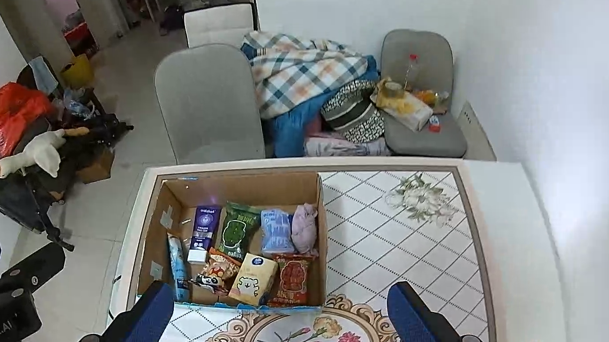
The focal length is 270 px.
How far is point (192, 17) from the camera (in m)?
1.15
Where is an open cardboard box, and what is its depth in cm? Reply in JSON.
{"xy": [156, 225], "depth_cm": 52.2}
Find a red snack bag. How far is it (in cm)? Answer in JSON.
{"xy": [292, 278], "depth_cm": 49.6}
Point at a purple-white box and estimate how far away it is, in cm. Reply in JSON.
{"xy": [204, 233], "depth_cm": 57.2}
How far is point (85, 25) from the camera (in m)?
3.10
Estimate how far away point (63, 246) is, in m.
1.42
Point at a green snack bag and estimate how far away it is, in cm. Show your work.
Pixel: (238, 232)
Edges: (234, 258), (243, 205)
Apparent size = √((243 − 234)² + (258 − 205)²) = 54 px
True size ≈ 11.5 cm
Depth = focal length × true size ÷ apparent size = 270 × 11.5 ÷ 54 = 57.5 cm
